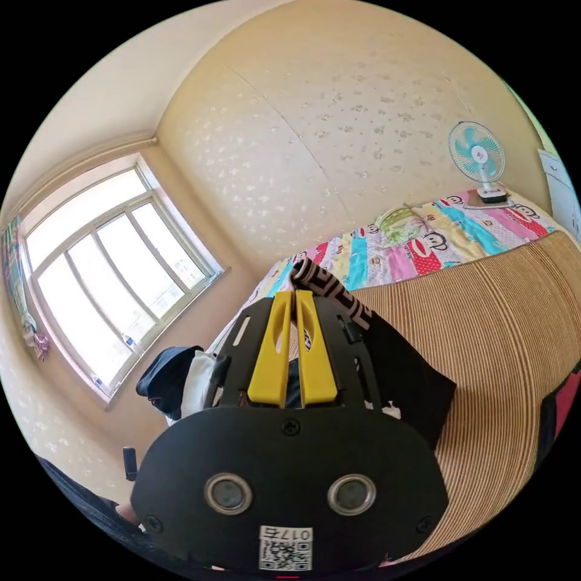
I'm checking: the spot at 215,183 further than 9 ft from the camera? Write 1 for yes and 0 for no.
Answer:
0
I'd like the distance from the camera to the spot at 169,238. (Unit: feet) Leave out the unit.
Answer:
5.5
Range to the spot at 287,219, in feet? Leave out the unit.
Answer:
5.1
